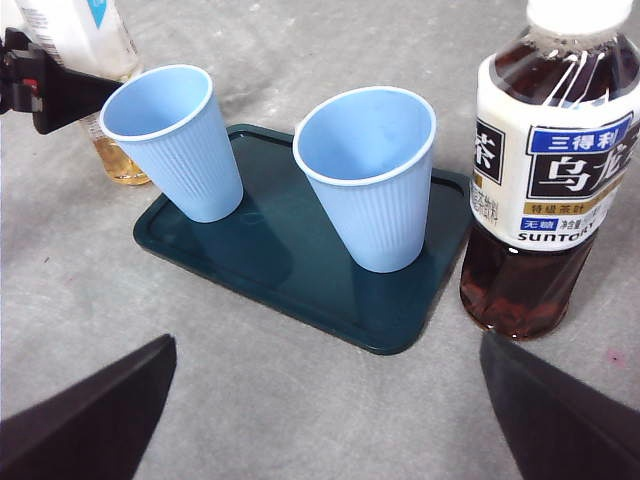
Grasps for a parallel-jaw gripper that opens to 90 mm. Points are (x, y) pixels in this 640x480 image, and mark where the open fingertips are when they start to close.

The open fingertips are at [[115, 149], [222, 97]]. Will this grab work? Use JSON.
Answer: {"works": true}

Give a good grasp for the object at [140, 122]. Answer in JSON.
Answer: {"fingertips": [[125, 168], [221, 99]]}

